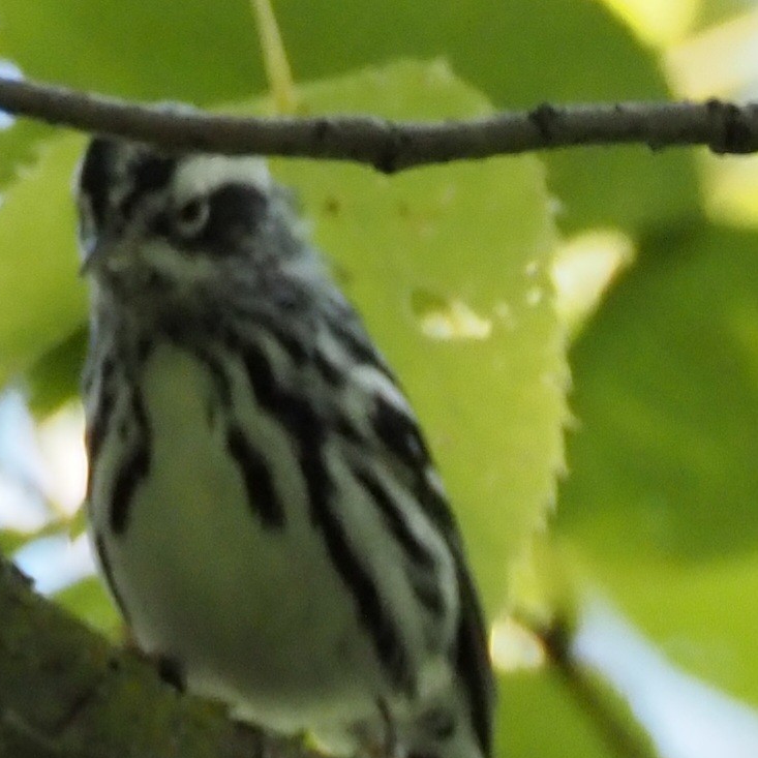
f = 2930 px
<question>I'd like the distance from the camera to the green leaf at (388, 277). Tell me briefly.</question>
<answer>35.5 centimetres or so.</answer>
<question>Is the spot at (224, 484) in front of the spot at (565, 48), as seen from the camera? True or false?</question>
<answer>false</answer>
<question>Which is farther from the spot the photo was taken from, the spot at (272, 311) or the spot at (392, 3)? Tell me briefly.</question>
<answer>I'd go with the spot at (272, 311).</answer>
